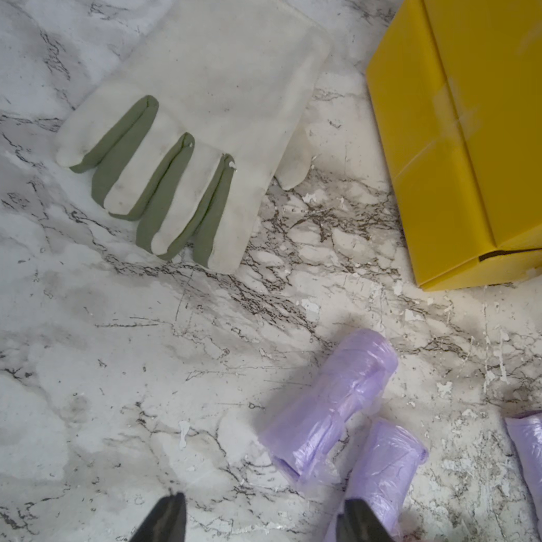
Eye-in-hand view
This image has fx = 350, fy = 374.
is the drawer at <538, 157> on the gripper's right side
yes
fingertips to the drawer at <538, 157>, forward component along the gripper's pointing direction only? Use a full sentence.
Only counting the approach direction, the drawer at <538, 157> is forward of the fingertip plane by 14.2 centimeters.
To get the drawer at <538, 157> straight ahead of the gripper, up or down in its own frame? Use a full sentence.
In the end effector's frame, pointing straight at the drawer at <538, 157> requires the gripper to move up.
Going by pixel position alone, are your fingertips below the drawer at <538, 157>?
Yes.
